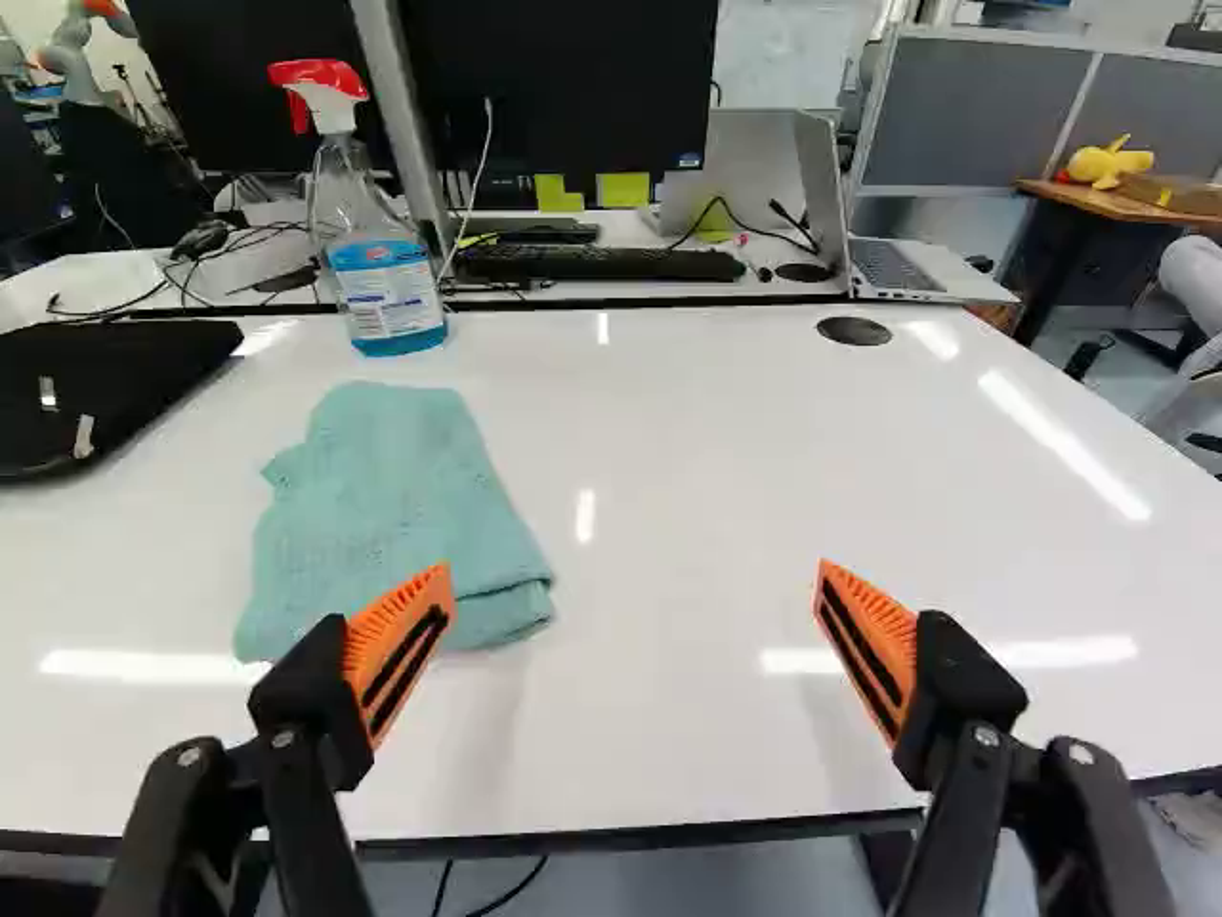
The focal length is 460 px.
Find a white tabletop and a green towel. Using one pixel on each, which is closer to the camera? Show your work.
White tabletop: at (802, 478), depth ~ 35.8 cm
Green towel: at (382, 507), depth ~ 30.2 cm
Comparison: 30.2 < 35.8
Closer: green towel
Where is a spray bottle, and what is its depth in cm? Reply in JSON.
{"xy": [373, 218], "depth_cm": 40.9}
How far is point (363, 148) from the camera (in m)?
0.365
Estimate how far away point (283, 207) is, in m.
0.653
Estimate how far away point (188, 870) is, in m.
0.082
